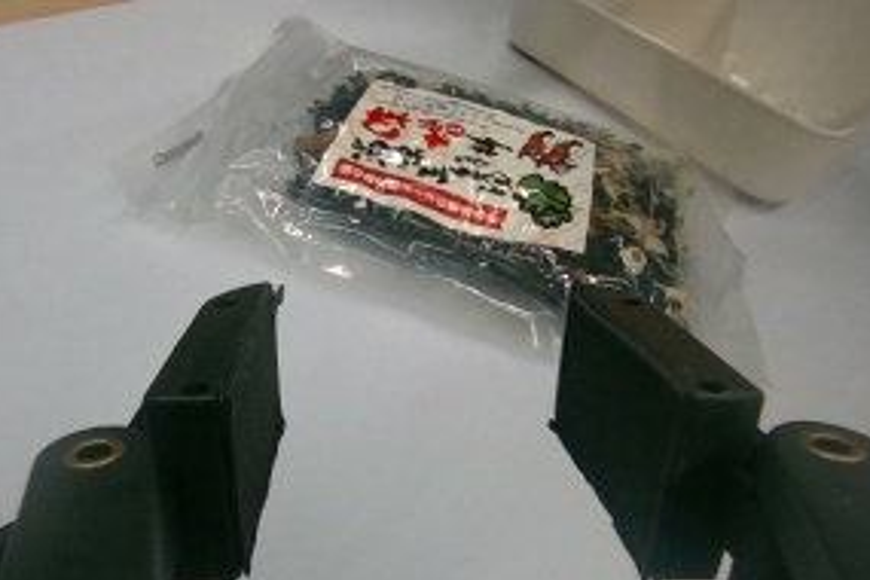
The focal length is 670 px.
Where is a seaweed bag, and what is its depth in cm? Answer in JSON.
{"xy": [386, 163], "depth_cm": 30.0}
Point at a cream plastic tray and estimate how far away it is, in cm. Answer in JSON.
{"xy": [776, 114], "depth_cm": 33.5}
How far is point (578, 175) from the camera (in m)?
0.31
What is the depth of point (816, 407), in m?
0.28
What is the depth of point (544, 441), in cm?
24.6
